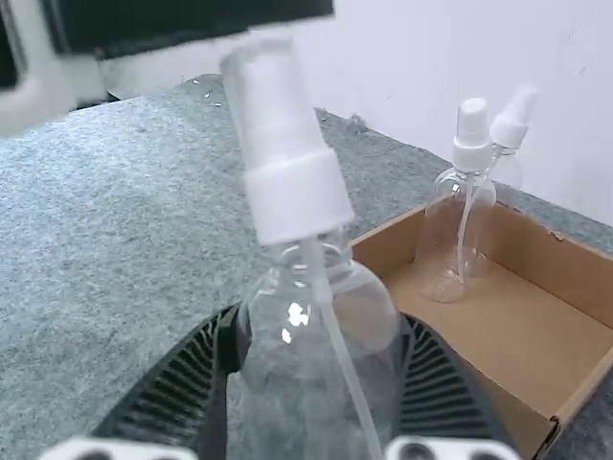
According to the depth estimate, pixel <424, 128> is 56.5 centimeters from the camera.
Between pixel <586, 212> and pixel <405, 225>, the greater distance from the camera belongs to pixel <586, 212>.
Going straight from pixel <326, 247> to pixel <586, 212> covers 46.2 centimeters.
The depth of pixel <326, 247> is 10.1 centimeters.
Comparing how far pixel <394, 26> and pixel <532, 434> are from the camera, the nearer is pixel <532, 434>.
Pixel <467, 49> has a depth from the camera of 49.1 centimeters.
